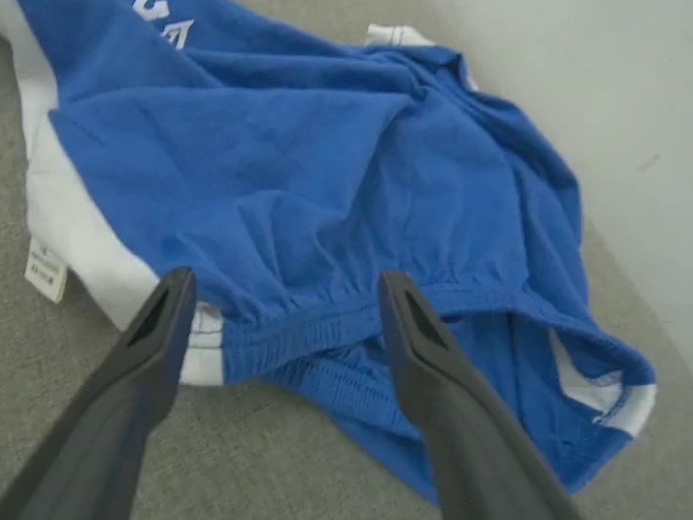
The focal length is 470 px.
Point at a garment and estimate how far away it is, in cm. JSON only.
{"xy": [257, 153], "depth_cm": 20.0}
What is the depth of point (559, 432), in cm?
19.4
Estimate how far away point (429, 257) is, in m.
0.206
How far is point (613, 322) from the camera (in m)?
0.265
